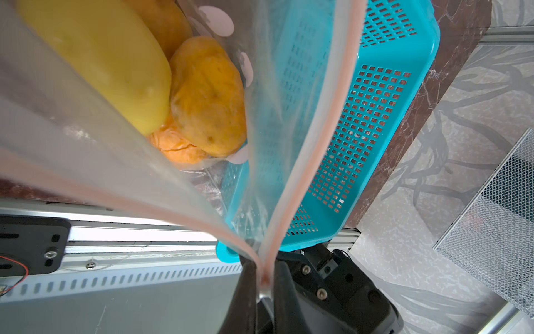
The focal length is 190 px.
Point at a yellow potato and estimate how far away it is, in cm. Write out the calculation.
Location: (206, 87)
Edge pixels: (170, 99), (243, 94)
Size in pixels = sqrt((243 - 170)^2 + (99 - 94)^2) = 73 px
Real size: about 5.7 cm
Depth = focal length * real size / size in pixels = 190 * 5.7 / 73 = 14.8 cm
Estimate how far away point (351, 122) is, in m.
0.360
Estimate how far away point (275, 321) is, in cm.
6.2
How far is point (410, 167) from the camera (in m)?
0.676
